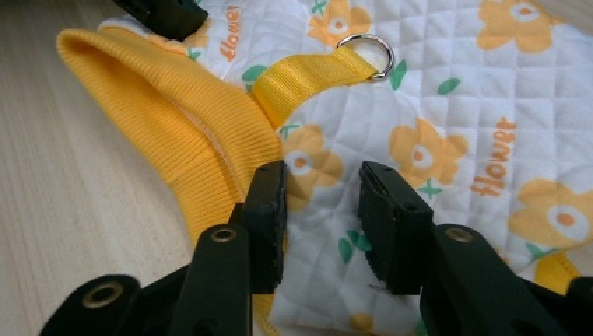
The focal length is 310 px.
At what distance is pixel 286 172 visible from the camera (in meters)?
0.09

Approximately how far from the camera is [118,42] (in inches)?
3.98

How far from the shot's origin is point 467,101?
0.11 metres

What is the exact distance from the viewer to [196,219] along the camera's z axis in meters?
0.10

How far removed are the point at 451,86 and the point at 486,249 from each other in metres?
0.08

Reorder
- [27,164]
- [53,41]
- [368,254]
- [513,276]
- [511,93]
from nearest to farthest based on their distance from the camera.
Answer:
[513,276], [368,254], [511,93], [27,164], [53,41]

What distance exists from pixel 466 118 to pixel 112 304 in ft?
0.40

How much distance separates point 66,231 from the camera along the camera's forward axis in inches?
4.84

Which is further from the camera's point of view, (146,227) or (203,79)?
(146,227)

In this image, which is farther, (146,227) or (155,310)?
(146,227)

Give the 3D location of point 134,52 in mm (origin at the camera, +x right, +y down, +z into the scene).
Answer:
(-53, -38, 100)

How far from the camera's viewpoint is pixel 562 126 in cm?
10.3

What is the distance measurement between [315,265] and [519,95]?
0.10m

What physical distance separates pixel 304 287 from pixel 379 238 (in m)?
0.03

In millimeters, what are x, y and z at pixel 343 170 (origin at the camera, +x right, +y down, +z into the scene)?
(14, 1, 91)

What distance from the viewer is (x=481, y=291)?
2.02 inches

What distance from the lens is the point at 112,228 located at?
0.404ft

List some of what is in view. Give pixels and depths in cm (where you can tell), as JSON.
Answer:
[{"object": "D-ring", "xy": [367, 53]}, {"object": "quilted cloth", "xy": [455, 105], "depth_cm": 11.6}, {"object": "collar", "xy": [175, 119], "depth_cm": 10.2}]
